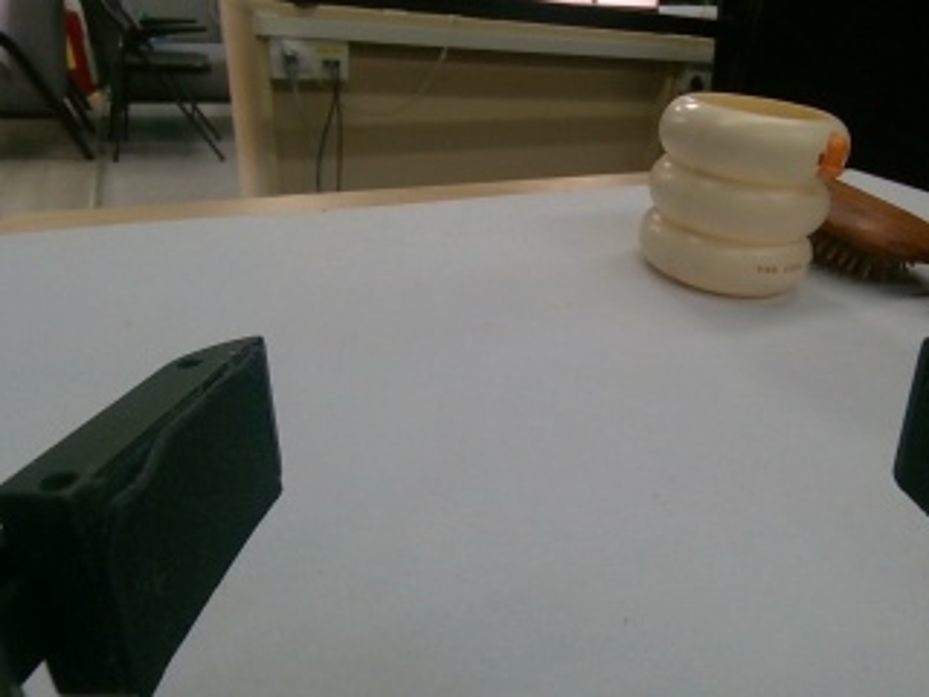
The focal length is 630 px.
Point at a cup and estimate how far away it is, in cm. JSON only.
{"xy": [744, 196], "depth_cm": 33.4}
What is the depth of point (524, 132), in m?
1.728
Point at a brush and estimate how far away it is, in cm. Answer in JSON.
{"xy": [895, 236], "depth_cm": 39.1}
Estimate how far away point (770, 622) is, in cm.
17.4
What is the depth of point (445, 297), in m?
0.333
